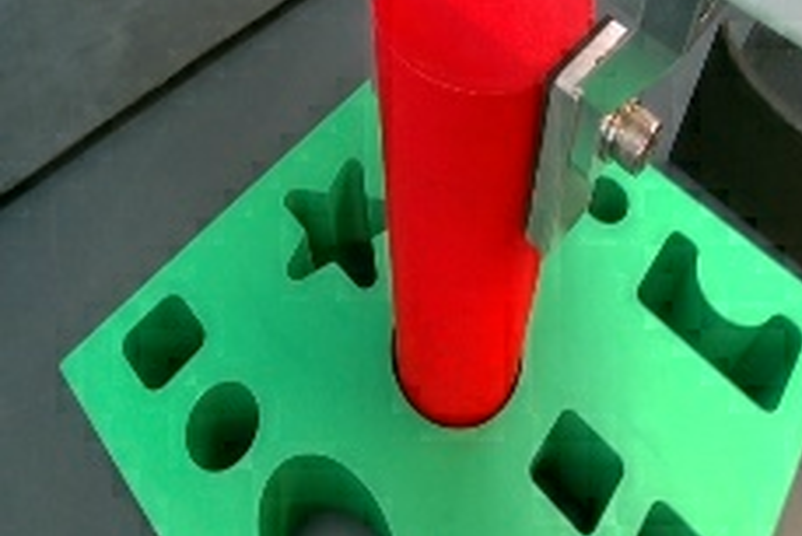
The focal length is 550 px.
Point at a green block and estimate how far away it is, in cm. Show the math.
Location: (611, 530)
Endpoints: (100, 328), (776, 524)
Apparent span = √((776 - 100)² + (524 - 328)²) = 704 px
Actual span ≈ 26.0 cm
Distance = focal length × actual span / apparent span = 550 × 26.0 / 704 = 20.3 cm
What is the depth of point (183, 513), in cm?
18.7
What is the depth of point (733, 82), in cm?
28.5
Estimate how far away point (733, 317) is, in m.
0.23
